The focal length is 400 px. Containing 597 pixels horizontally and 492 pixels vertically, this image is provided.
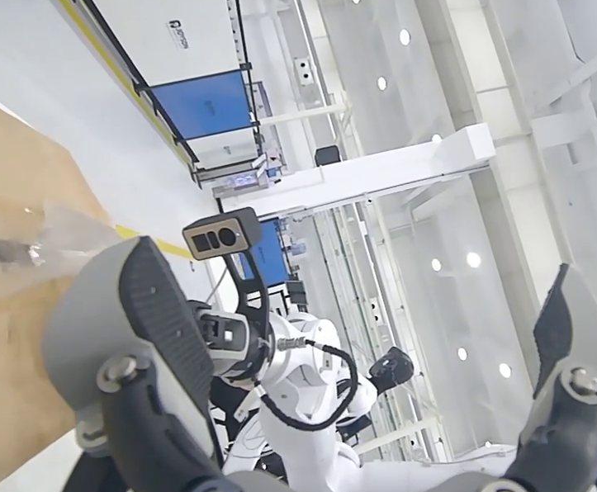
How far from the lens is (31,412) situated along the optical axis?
26.1 centimetres

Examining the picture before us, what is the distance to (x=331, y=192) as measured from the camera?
6.517m

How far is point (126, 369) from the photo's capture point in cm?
8.2

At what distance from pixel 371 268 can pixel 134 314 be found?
7.547 meters

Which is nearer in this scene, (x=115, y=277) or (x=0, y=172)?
(x=115, y=277)

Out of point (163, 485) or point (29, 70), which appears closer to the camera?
point (163, 485)

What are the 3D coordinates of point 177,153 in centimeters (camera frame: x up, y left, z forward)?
(124.5, 162.2, 558.9)

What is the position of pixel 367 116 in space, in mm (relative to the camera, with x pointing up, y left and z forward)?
(2359, -1242, 7081)

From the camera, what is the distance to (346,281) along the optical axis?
7.476 m

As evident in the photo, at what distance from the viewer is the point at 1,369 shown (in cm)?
24.4

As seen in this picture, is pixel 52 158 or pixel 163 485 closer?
pixel 163 485

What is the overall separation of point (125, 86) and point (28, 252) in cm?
415.7

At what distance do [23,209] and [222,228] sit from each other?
0.486 feet

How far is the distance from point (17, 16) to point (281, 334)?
8.392 feet

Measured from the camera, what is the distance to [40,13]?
2.422 metres

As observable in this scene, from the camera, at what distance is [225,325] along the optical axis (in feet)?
1.151

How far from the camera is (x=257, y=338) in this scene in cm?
38.6

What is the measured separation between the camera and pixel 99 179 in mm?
2759

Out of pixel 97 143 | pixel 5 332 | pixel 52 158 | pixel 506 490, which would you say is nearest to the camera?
pixel 506 490

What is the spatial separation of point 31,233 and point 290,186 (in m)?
6.493

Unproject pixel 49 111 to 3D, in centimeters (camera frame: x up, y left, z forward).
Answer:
(72.9, 133.9, 229.6)

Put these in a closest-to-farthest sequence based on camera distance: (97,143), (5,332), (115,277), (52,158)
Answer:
(115,277) → (5,332) → (52,158) → (97,143)

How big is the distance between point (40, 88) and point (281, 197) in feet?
15.309
